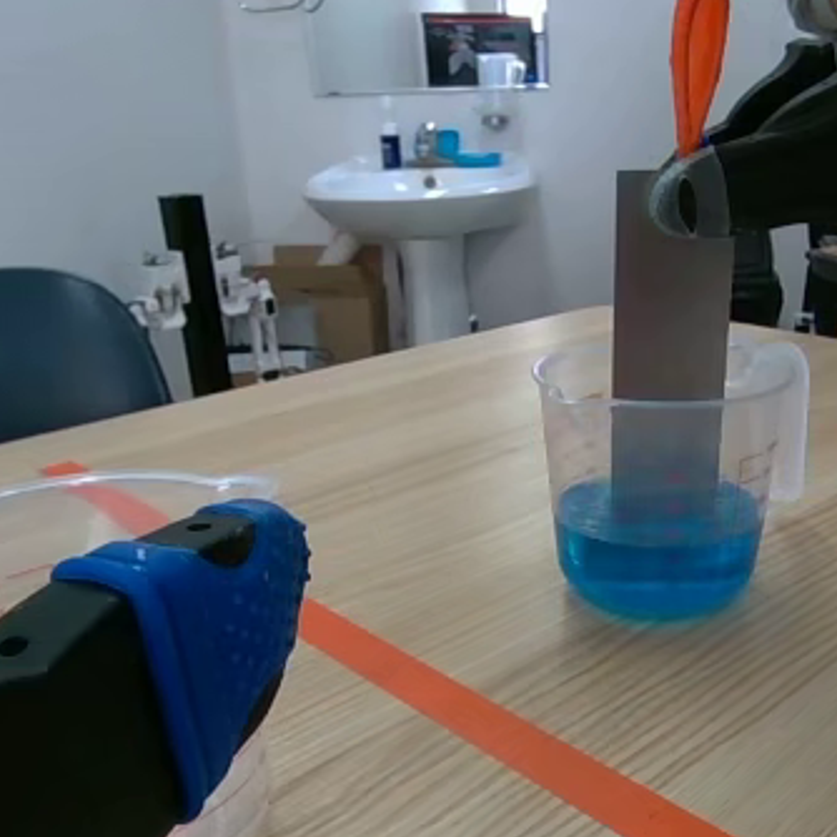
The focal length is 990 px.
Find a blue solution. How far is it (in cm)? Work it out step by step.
Location: (647, 557)
Opposite edges: (556, 548), (757, 552)
Span in pixels = √((757 - 556)² + (552 - 548)²) = 201 px
True span ≈ 7.4 cm
Distance = focal length · true span / span in pixels = 990 · 7.4 / 201 = 36.4 cm
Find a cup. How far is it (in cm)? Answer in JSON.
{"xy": [665, 487], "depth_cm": 33.3}
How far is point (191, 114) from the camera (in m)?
2.271
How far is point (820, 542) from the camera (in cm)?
42.8
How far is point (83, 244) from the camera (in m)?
2.129
